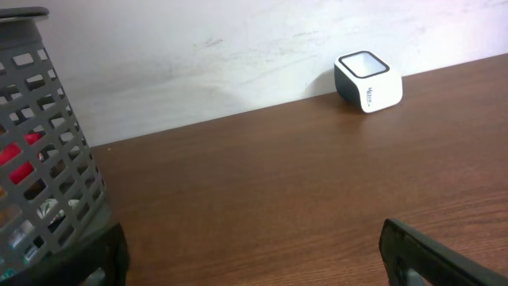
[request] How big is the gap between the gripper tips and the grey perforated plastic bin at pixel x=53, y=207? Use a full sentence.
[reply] The distance from the fingertips to the grey perforated plastic bin at pixel x=53, y=207 is 0.288 m.
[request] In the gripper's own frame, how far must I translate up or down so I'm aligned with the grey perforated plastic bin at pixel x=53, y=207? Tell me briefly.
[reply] Shift 0.113 m down.
